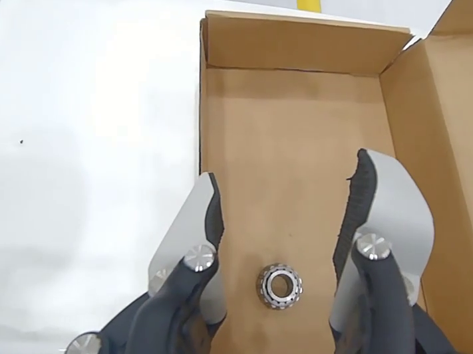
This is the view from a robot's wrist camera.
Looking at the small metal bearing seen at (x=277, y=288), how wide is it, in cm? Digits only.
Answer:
3.7
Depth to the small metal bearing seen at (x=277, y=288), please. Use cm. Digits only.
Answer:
27.3
